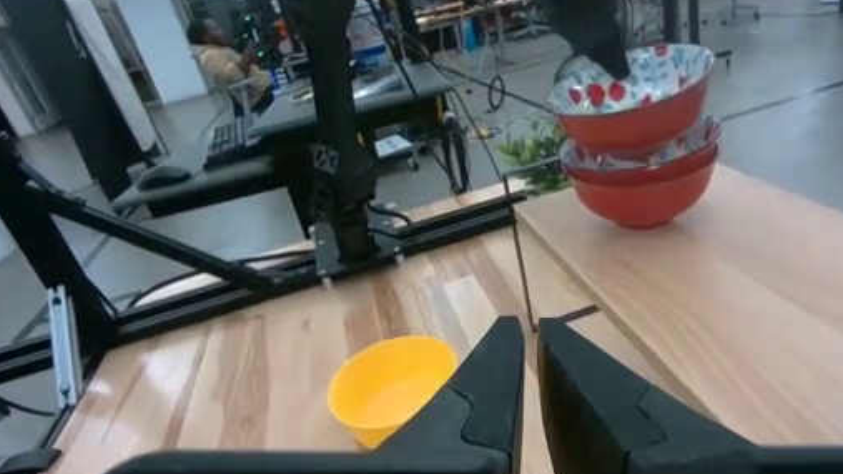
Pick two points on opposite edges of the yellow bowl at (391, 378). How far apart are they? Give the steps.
Real size ≈ 10.7 cm
Edges: (344, 423), (429, 338)
Size in the image = √((429 − 344)² + (423 − 338)²) = 120 px
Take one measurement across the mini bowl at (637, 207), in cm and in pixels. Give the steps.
Real size ≈ 8.6 cm
Edges: (589, 207), (706, 191)
Size in the image = √((706 − 589)² + (207 − 191)²) = 118 px
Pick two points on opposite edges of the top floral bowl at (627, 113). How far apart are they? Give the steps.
Real size ≈ 10.8 cm
Edges: (556, 111), (707, 89)
Size in the image = √((707 − 556)² + (111 − 89)²) = 153 px
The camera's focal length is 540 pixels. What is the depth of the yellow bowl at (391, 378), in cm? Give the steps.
Depth = focal length × real size / size in the image = 540 × 10.7 / 120 = 48.1 cm
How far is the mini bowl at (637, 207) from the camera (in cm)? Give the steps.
Depth = focal length × real size / size in the image = 540 × 8.6 / 118 = 39.4 cm
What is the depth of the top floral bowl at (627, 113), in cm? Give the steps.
Depth = focal length × real size / size in the image = 540 × 10.8 / 153 = 38.1 cm
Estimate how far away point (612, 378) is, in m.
0.077
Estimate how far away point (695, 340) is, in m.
0.302
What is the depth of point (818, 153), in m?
2.886
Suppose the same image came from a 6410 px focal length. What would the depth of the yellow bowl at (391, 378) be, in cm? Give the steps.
Depth = focal length × real size / size in the image = 6410 × 10.7 / 120 = 571.6 cm
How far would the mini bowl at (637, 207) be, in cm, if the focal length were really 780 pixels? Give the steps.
Depth = focal length × real size / size in the image = 780 × 8.6 / 118 = 56.8 cm
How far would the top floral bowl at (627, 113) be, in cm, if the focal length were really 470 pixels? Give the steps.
Depth = focal length × real size / size in the image = 470 × 10.8 / 153 = 33.2 cm
